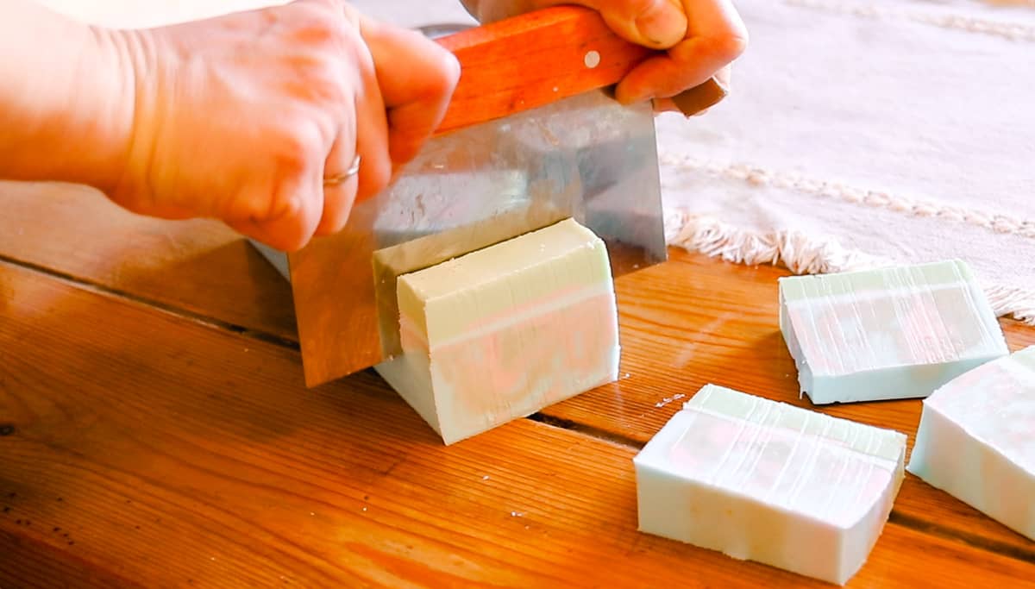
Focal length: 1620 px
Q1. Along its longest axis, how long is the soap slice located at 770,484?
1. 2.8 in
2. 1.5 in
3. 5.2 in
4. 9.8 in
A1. 1

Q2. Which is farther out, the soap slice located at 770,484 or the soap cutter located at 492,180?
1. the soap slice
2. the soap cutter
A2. 2

